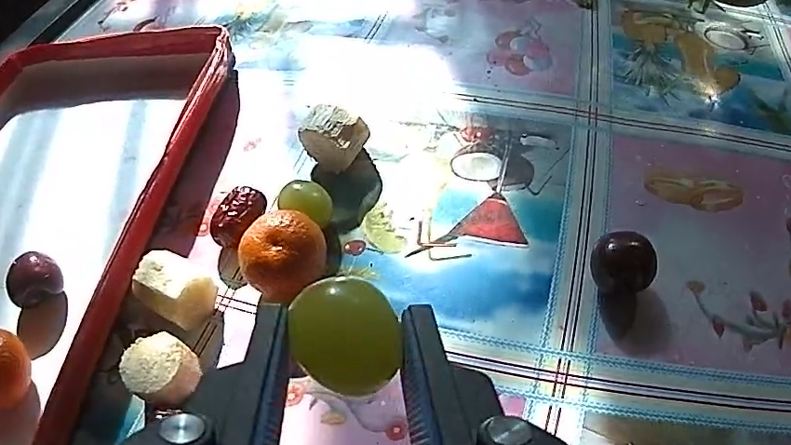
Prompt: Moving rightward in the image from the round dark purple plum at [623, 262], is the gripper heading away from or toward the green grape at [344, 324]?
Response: away from

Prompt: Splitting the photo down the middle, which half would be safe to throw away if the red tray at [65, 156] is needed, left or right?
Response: right

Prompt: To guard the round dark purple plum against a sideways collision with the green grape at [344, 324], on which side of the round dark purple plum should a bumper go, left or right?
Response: left

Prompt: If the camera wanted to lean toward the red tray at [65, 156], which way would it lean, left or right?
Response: left

